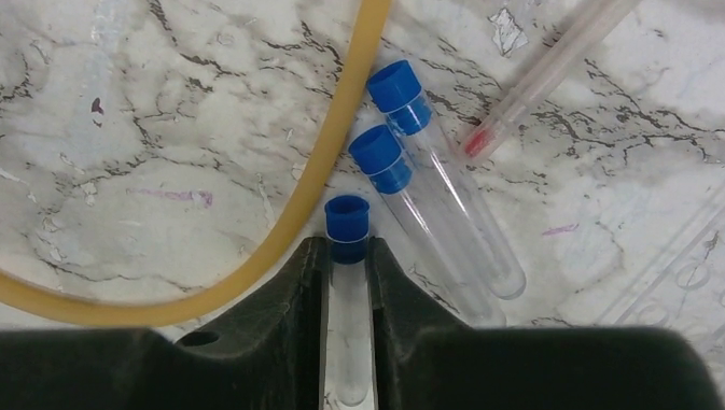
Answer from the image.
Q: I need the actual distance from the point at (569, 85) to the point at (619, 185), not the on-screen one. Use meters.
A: I'd say 0.038 m.
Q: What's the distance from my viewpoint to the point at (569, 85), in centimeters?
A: Looks like 12.7 cm.
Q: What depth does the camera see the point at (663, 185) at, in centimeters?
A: The point at (663, 185) sits about 14.1 cm away.
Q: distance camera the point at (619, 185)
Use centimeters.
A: Somewhere near 14.1 cm.
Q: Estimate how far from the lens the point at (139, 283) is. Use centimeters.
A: Its depth is about 16.1 cm.
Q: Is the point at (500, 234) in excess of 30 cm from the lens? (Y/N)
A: N
